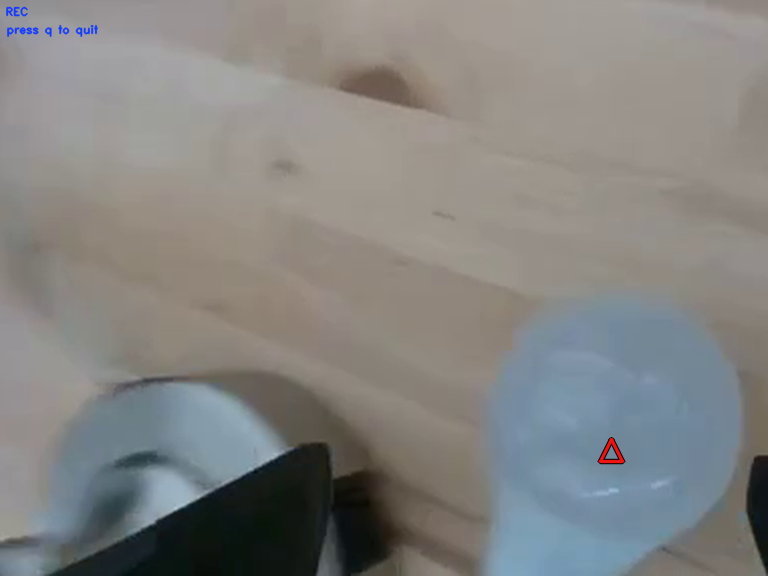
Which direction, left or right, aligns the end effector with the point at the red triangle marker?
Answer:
With respect to the fingers, the point at the red triangle marker is located on the right.
